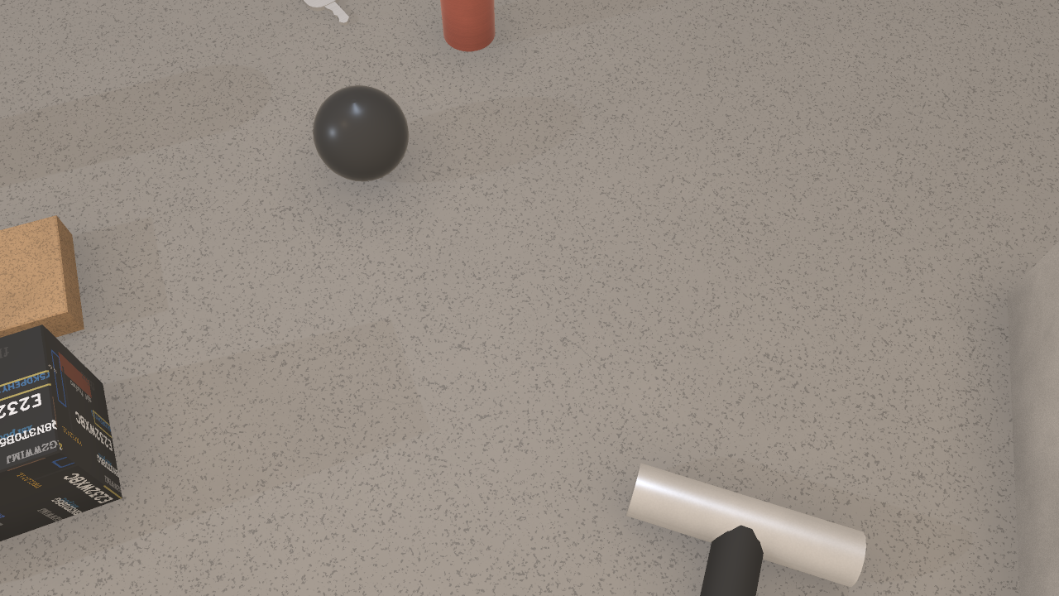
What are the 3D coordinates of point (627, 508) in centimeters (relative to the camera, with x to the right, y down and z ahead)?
(4.9, 10.5, 42.8)

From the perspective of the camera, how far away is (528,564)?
42.1 cm

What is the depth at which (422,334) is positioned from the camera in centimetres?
48.3

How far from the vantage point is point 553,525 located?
0.43m

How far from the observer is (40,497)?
40.1cm

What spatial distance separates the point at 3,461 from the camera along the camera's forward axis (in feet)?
1.22

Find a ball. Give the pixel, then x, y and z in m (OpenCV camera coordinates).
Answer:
(361,133), at (-0.096, -0.094, 0.490)

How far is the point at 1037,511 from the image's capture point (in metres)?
0.42

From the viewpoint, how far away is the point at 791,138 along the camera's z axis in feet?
1.83

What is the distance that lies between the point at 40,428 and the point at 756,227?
0.40 m

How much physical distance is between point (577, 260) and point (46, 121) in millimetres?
356

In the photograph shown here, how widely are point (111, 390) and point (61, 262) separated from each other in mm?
79

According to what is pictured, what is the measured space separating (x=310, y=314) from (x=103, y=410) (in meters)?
0.12

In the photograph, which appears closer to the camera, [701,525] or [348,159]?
[701,525]

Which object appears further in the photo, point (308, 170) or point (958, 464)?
point (308, 170)

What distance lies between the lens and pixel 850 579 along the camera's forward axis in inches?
15.79

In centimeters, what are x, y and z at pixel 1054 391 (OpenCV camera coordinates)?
(26.0, 4.6, 42.6)

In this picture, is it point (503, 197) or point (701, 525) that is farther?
point (503, 197)
